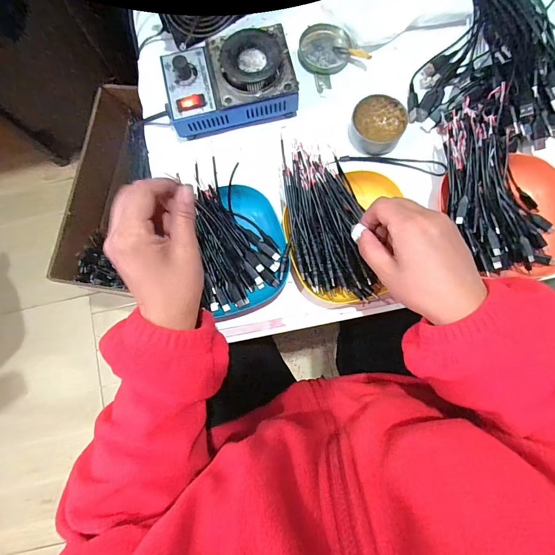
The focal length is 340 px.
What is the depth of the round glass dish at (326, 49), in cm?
44.4
